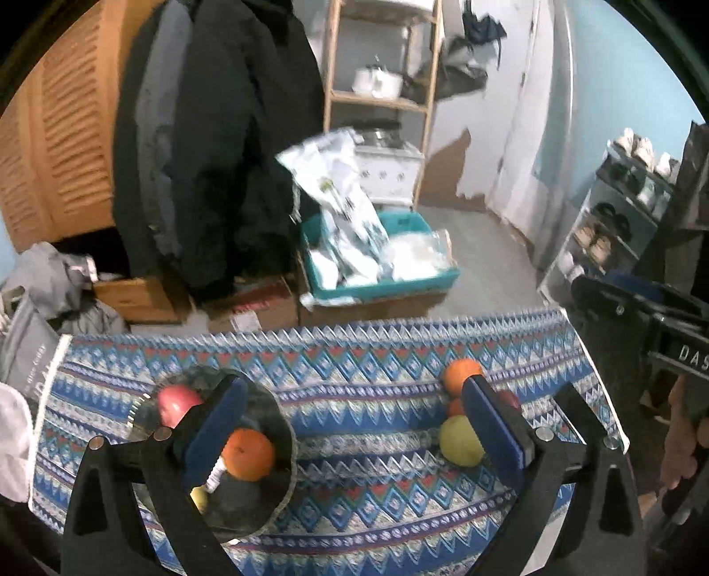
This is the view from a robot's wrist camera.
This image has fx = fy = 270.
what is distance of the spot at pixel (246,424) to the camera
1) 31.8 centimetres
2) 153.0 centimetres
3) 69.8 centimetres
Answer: 1
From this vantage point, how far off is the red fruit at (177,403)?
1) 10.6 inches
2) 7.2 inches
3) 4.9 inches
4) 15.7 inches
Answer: 1
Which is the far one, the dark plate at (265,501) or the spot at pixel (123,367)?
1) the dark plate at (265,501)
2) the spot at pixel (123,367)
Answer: 2
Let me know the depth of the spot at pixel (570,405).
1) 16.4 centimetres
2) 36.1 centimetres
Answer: 2
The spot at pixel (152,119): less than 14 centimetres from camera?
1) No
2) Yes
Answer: 1
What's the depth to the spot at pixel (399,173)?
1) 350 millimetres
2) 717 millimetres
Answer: 2
